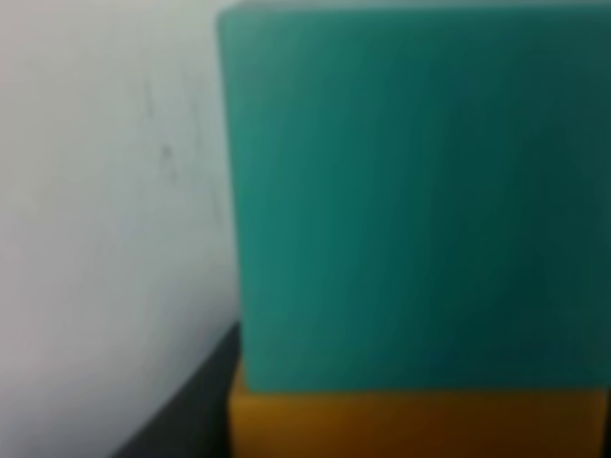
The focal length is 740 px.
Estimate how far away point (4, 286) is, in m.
0.13
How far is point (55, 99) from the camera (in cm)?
12.6
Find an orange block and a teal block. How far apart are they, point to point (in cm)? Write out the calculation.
Orange block: pixel (518, 424), depth ≈ 9.4 cm
Teal block: pixel (436, 136), depth ≈ 8.0 cm
Gap in the image plane ≈ 3.8 cm
Depth gap = 9.4 - 8.0 = 1.4 cm
Straight-line distance = √(gap in the image plane² + depth gap²) = √(3.8² + 1.4²) = 4.0 cm
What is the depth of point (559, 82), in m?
0.08
